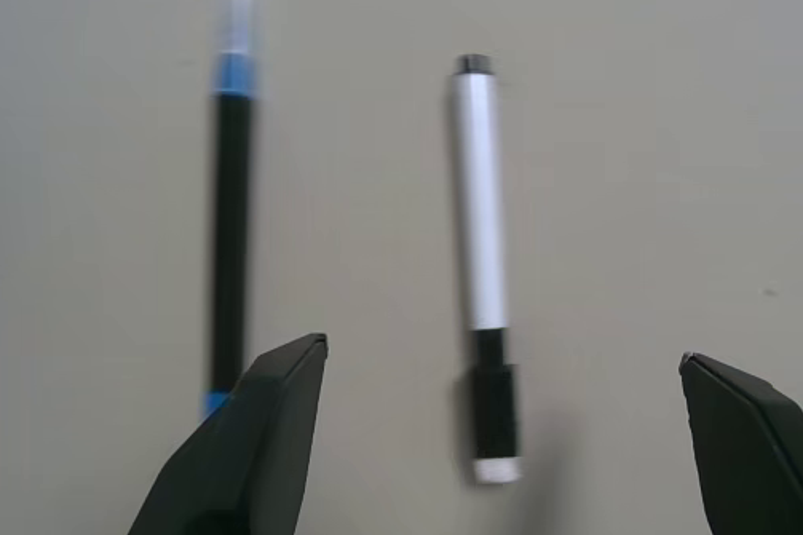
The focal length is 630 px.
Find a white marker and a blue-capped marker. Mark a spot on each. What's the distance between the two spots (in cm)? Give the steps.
White marker: at (492, 387), depth ≈ 19.0 cm
Blue-capped marker: at (233, 79), depth ≈ 20.1 cm
Difference across the image ≈ 12.7 cm
Depth difference = 20.1 - 19.0 = 1.1 cm
Straight-line distance = sqrt(difference across the image^2 + depth difference^2) = sqrt(12.7^2 + 1.1^2) = 12.7 cm
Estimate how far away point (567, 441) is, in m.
0.190
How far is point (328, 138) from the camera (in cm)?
19.7
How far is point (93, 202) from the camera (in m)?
0.212
